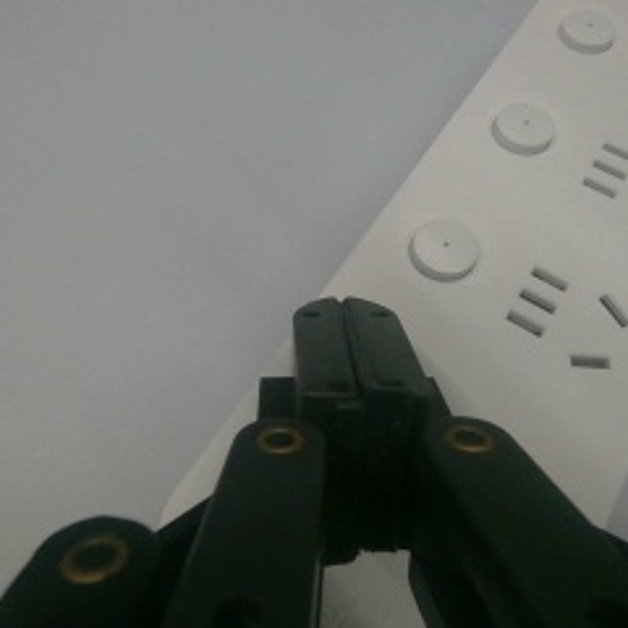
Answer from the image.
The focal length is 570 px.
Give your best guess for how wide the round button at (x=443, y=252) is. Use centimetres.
about 1.4 centimetres
